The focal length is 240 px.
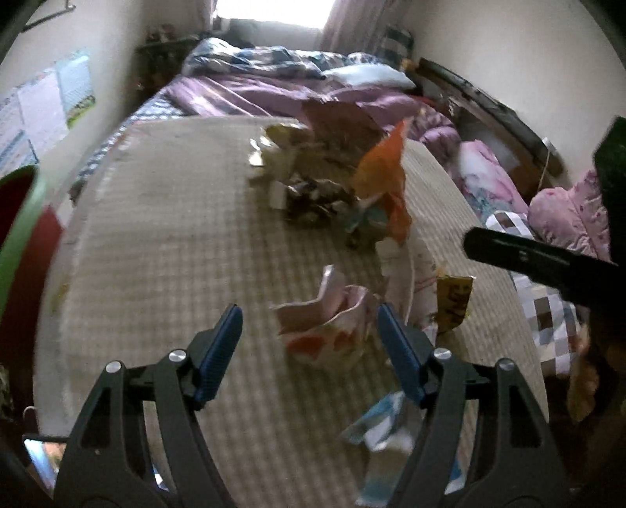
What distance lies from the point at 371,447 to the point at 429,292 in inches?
4.26

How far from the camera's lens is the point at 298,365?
145 mm

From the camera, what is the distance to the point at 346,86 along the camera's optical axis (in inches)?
46.70

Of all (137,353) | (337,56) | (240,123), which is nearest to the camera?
(137,353)

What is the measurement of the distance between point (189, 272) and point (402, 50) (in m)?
3.011

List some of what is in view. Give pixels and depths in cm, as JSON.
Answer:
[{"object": "crumpled pink wrapper", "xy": [329, 324], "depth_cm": 13.0}, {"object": "woven mat", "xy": [156, 234], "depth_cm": 17.6}]

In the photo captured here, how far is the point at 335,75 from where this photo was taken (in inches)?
49.21

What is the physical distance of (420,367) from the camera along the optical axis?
6.9cm

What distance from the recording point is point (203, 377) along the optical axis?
0.066 meters

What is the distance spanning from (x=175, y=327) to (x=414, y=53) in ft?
10.100

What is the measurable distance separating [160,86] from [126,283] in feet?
9.439

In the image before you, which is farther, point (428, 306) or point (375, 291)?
point (375, 291)

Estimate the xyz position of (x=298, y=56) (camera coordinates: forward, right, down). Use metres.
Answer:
(1.356, -0.097, -1.380)

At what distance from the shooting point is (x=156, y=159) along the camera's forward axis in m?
0.229

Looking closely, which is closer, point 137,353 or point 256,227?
point 137,353

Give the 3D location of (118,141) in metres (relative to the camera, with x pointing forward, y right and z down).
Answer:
(0.237, -0.277, -0.149)

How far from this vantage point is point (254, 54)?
129.4cm

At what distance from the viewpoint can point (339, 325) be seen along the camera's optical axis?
132 mm
